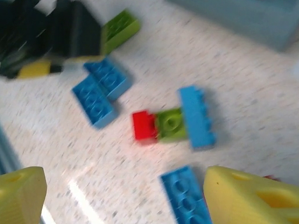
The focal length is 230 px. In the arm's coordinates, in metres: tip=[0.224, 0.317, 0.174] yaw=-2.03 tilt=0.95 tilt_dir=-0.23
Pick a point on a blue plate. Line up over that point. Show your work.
Blue plate: pixel (184, 192)
Where the gripper would land: (170, 192)
Offset right in the picture ≈ 0.013 m
Offset up in the picture ≈ -0.001 m
Picture right, in the arm's axes = (cos(yaw), sin(yaw)) = (cos(-2.03), sin(-2.03)) = (-0.443, -0.896)
Picture up, in the arm's axes = (-sin(yaw), cos(yaw)) = (0.896, -0.443)
Move = offset right * picture right + offset up * picture up = 0.013 * (-0.443, -0.896) + (-0.001) * (0.896, -0.443) = (-0.007, -0.011) m
New position = tip + move = (0.224, 0.317) + (-0.007, -0.011) = (0.217, 0.306) m
Length of the move = sqrt((-0.007)^2 + (-0.011)^2) = 0.013 m
Lined up to begin with (within 0.02 m)? 0.013 < 0.02, so yes
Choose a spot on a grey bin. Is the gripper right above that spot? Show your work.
Grey bin: pixel (225, 0)
Where the gripper would land: (170, 192)
Offset right in the picture ≈ 0.081 m
Offset up in the picture ≈ 0.183 m
Picture right, in the arm's axes = (cos(yaw), sin(yaw)) = (cos(-2.03), sin(-2.03)) = (-0.443, -0.896)
Picture up, in the arm's axes = (-sin(yaw), cos(yaw)) = (0.896, -0.443)
Move = offset right * picture right + offset up * picture up = 0.081 * (-0.443, -0.896) + 0.183 * (0.896, -0.443) = (0.128, -0.154) m
New position = tip + move = (0.224, 0.317) + (0.128, -0.154) = (0.352, 0.163) m
Length of the move = sqrt(0.128^2 + (-0.154)^2) = 0.200 m
Lined up (within 0.02 m)? 0.200 >= 0.02, so no
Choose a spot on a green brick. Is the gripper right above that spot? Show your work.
Green brick: pixel (120, 29)
Where the gripper would land: (170, 192)
Offset right in the picture ≈ -0.049 m
Offset up in the picture ≈ 0.211 m
Picture right, in the arm's axes = (cos(yaw), sin(yaw)) = (cos(-2.03), sin(-2.03)) = (-0.443, -0.896)
Picture up, in the arm's axes = (-sin(yaw), cos(yaw)) = (0.896, -0.443)
Move = offset right * picture right + offset up * picture up = -0.049 * (-0.443, -0.896) + 0.211 * (0.896, -0.443) = (0.211, -0.050) m
New position = tip + move = (0.224, 0.317) + (0.211, -0.050) = (0.435, 0.267) m
Length of the move = sqrt(0.211^2 + (-0.050)^2) = 0.217 m
Lined up (within 0.02 m)? 0.217 >= 0.02, so no
